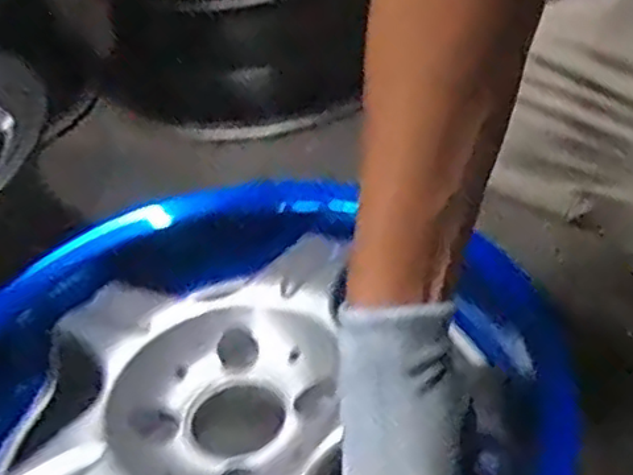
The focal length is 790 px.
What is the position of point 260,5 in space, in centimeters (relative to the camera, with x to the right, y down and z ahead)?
(-6.2, -26.0, 88.6)

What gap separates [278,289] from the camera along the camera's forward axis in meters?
0.55

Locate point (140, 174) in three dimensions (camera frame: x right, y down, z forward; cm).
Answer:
(-23.7, -8.5, 109.0)

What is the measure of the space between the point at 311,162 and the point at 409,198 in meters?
0.63

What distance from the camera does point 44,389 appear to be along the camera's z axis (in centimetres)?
57.4

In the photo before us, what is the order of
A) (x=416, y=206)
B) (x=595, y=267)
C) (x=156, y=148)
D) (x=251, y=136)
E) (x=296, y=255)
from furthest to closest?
(x=156, y=148)
(x=251, y=136)
(x=595, y=267)
(x=296, y=255)
(x=416, y=206)

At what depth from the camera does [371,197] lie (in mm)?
375

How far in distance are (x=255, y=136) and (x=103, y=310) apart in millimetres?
429

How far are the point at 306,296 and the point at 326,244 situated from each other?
0.04 m

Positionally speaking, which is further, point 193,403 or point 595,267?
point 595,267

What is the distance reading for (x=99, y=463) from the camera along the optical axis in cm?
45.9

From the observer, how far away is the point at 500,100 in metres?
0.39

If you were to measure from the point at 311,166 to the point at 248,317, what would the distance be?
482mm

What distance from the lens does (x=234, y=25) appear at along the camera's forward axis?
34.68 inches

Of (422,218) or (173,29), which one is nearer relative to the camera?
(422,218)

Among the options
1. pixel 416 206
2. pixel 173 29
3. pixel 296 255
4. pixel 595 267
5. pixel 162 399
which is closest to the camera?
pixel 416 206

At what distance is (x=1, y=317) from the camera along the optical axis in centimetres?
56.1

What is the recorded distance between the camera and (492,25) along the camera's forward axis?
361mm

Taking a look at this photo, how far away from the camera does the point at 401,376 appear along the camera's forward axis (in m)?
0.37

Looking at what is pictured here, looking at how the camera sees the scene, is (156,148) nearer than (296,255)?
No

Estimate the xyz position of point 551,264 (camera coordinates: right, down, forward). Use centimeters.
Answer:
(21.6, 2.5, 70.9)

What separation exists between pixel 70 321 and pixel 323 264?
0.19 meters

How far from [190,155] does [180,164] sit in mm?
20
